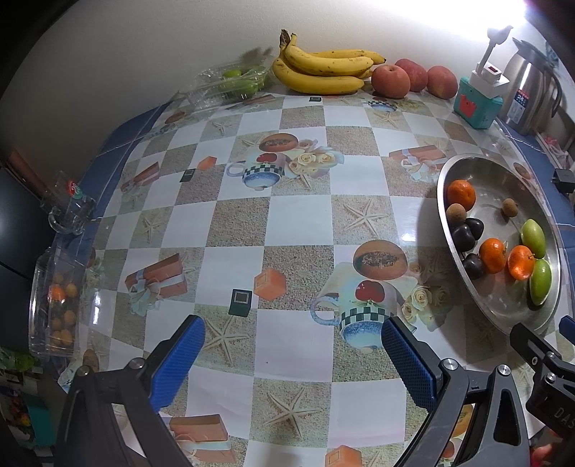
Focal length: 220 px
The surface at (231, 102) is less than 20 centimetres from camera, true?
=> nope
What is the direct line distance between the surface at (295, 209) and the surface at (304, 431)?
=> 0.215 metres or so.
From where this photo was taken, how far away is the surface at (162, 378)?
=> Approximately 0.064 metres.
